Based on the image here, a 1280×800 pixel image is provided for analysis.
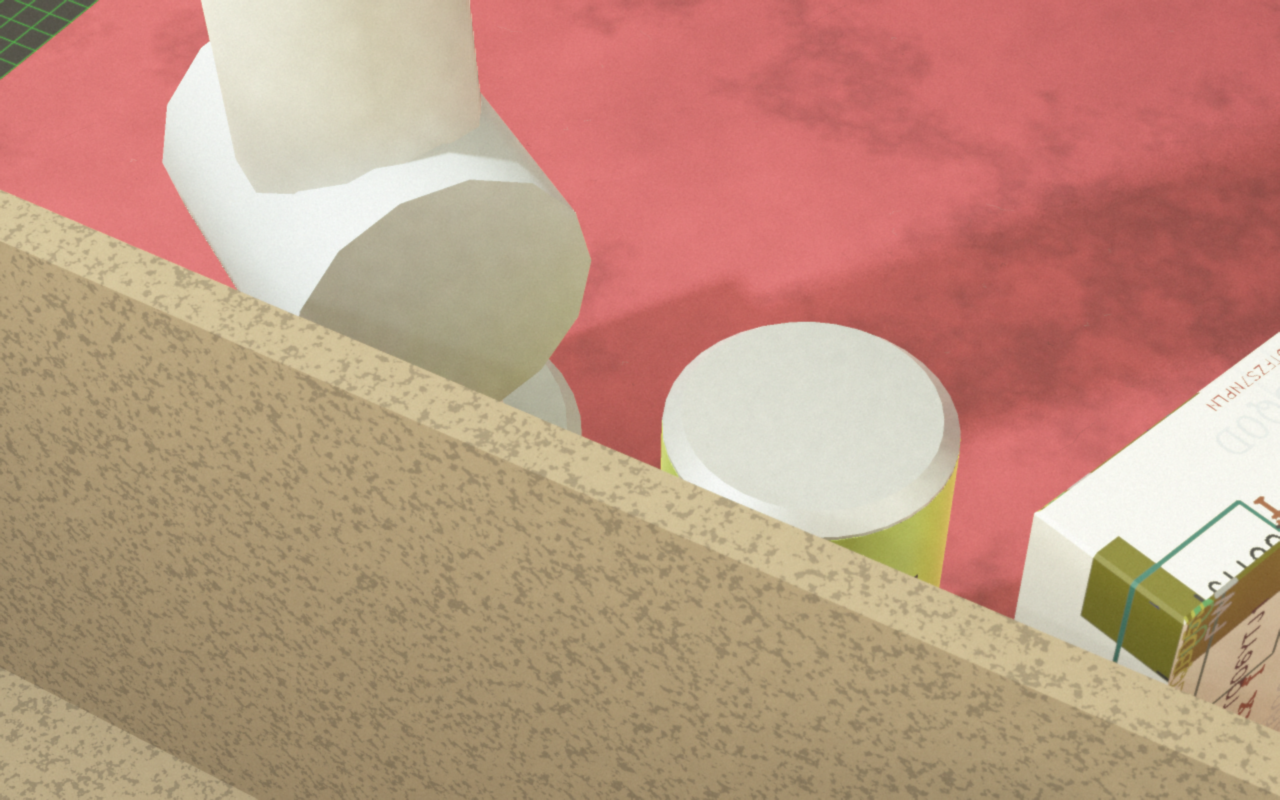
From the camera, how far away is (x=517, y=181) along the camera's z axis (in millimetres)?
547

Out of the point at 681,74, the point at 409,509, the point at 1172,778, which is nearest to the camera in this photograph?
the point at 1172,778

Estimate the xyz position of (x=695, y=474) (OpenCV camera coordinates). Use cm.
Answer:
(1.2, 1.6, 51.6)

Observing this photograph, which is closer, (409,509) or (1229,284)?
(409,509)

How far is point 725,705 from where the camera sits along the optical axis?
46.5 centimetres

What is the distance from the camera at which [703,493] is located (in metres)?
0.45

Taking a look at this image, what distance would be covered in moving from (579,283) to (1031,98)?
0.27 m

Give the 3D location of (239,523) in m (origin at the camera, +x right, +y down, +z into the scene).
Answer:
(-0.086, 0.027, 0.515)

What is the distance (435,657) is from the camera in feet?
1.67

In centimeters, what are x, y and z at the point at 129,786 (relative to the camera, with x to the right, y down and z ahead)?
(-12.8, 9.7, 59.9)

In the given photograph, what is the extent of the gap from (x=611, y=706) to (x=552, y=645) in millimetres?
18

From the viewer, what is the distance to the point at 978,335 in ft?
2.36

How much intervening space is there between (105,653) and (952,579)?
0.23 meters

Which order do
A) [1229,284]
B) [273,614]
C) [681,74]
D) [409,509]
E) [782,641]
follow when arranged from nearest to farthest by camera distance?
1. [782,641]
2. [409,509]
3. [273,614]
4. [1229,284]
5. [681,74]

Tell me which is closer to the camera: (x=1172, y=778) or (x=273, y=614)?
(x=1172, y=778)

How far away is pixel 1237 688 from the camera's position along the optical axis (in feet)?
1.53

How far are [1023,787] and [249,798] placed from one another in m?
0.24

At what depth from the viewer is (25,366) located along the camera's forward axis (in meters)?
0.52

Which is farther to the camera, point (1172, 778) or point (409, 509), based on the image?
point (409, 509)

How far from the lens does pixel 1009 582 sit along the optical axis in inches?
25.67

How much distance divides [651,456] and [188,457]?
201 millimetres

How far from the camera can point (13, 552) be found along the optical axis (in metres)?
0.58

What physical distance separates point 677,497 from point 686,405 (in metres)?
0.09
